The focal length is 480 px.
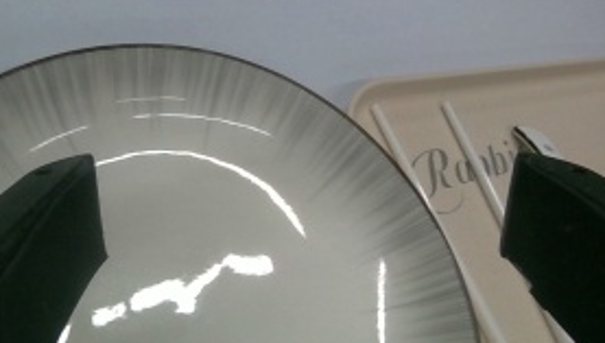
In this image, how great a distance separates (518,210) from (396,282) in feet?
0.284

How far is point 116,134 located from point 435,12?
0.230m

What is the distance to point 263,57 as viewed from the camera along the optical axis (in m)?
0.229

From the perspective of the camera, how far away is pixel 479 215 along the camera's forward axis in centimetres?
23.1

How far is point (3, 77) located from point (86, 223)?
3.14 inches

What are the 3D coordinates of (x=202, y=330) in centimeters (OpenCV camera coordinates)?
(-3.4, 5.3, 15.7)

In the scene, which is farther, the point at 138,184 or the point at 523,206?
the point at 138,184

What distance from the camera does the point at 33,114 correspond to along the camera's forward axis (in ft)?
0.465

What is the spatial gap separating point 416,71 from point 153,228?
0.175m

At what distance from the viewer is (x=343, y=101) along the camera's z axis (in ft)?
0.775

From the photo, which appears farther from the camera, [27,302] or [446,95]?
[446,95]

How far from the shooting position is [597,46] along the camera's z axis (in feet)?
1.221

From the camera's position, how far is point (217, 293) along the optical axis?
0.165 metres

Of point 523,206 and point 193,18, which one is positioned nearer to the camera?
point 523,206

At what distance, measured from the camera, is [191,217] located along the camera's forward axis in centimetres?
17.3

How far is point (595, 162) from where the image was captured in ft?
0.951

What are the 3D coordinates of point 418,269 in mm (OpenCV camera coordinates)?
(41, 35, 176)
